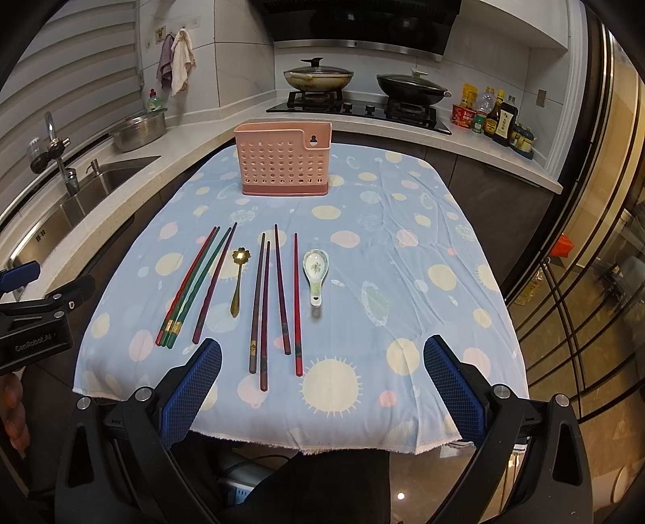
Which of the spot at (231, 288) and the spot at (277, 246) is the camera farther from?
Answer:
spot at (277, 246)
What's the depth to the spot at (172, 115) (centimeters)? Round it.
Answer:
83
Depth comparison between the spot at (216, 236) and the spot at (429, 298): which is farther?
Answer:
spot at (216, 236)
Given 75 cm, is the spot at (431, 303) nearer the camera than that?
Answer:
yes
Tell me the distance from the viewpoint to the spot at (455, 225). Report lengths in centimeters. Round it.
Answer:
47
